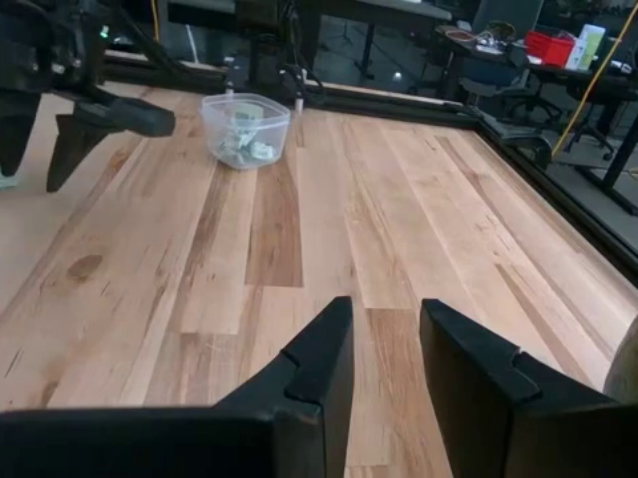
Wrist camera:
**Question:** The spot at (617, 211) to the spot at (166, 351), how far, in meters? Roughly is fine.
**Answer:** Somewhere around 3.55 meters.

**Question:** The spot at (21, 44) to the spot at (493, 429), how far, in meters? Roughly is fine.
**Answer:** Somewhere around 0.34 meters.

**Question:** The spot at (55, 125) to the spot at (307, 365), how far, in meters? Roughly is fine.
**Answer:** Somewhere around 0.54 meters.

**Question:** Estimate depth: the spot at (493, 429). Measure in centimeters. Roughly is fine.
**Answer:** Approximately 6 centimeters.

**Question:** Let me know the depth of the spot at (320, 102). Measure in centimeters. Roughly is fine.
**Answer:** Estimated at 70 centimeters.

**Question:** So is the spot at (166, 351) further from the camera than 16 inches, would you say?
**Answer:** no

